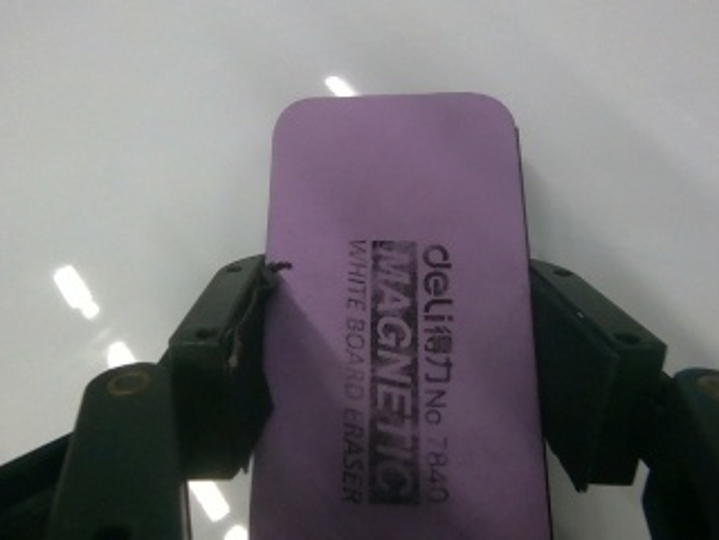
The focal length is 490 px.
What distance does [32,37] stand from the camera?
5.85 inches

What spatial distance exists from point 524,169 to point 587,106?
0.085 feet

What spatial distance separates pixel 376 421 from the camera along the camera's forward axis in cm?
7.9

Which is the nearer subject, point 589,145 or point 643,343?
point 643,343

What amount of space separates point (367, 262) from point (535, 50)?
0.310 feet

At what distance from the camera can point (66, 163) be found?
5.36 inches

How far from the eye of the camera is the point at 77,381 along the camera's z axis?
0.394ft

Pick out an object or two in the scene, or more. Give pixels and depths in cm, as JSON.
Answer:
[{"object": "eraser", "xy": [398, 304], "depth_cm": 8.3}, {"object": "whiteboard", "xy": [37, 145], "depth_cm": 13.8}]

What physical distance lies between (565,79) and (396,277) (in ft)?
0.296

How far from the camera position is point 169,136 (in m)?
0.137

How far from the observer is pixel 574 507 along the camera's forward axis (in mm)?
109

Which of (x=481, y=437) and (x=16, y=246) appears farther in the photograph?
(x=16, y=246)

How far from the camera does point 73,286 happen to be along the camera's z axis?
126 mm

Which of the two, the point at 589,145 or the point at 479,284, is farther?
the point at 589,145

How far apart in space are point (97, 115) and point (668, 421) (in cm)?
15.4

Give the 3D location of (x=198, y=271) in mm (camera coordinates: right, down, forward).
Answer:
(-42, 0, 126)

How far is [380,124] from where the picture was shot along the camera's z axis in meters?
0.091

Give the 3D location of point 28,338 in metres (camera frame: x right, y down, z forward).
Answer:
(-0.086, 0.018, 0.123)
